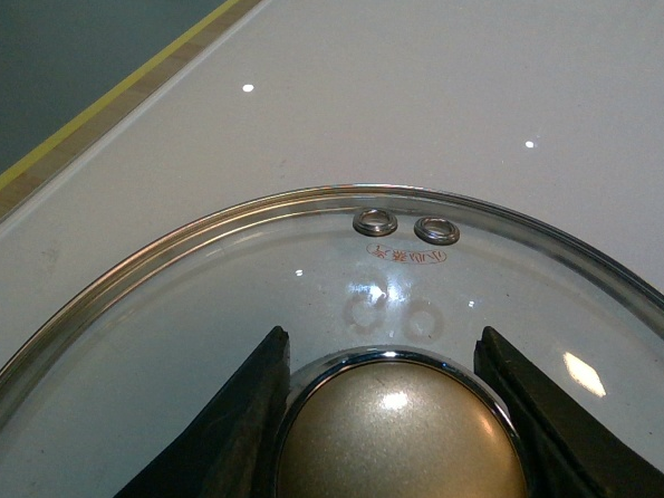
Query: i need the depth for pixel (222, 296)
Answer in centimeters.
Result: 16.3cm.
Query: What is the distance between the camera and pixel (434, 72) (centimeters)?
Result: 26.3cm.
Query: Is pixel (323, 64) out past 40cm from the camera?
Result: No.
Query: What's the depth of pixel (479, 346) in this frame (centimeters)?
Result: 9.5cm.
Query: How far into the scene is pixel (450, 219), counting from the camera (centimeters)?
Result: 17.3cm.
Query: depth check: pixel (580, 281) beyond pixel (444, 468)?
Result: Yes.
